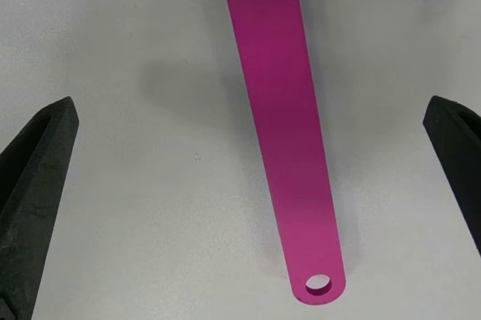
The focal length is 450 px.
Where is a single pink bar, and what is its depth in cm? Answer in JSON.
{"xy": [284, 119], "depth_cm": 14.1}
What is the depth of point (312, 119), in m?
0.141
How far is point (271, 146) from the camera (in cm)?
14.4
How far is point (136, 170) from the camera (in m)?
0.157
